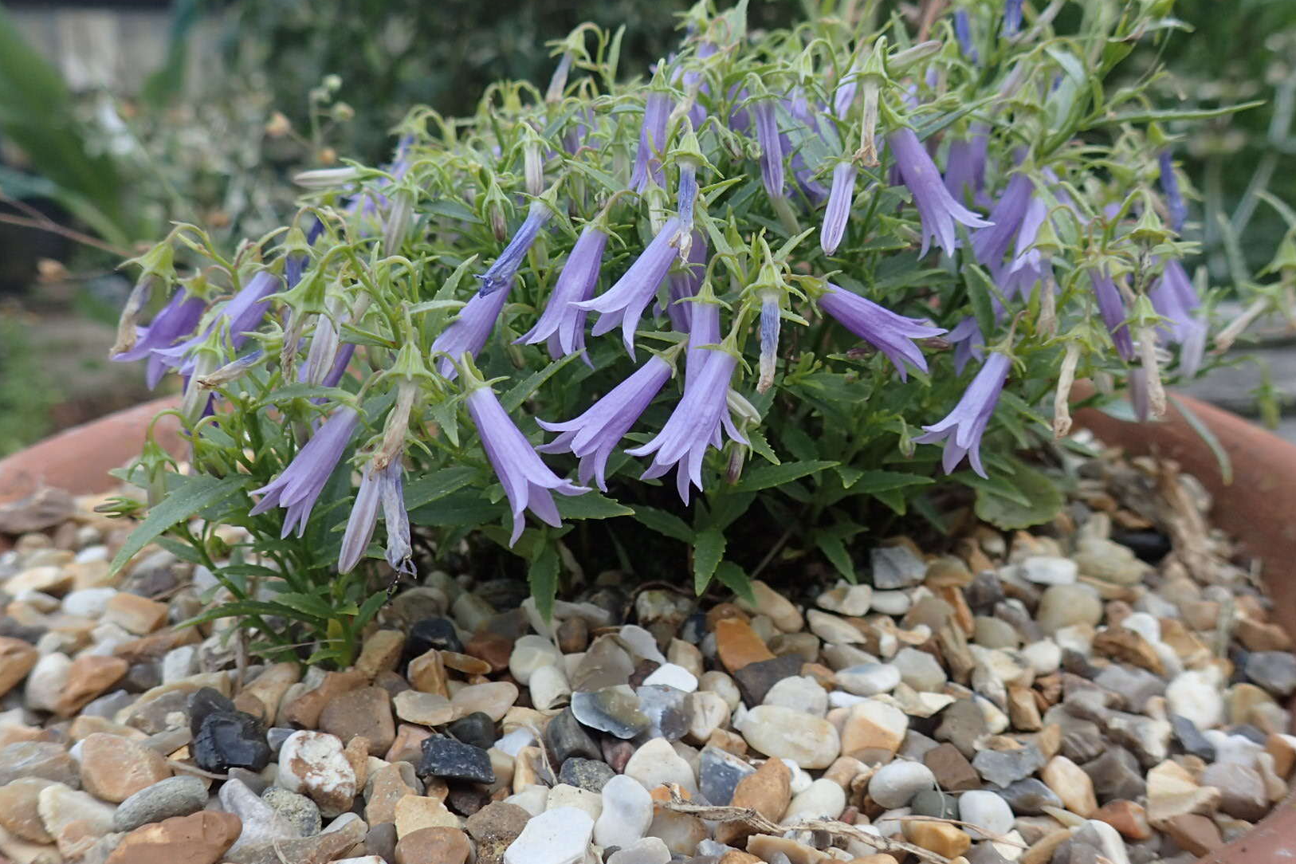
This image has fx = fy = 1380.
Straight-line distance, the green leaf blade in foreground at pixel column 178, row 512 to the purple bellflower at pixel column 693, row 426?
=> The Euclidean distance from the green leaf blade in foreground at pixel column 178, row 512 to the purple bellflower at pixel column 693, row 426 measures 9.4 centimetres.
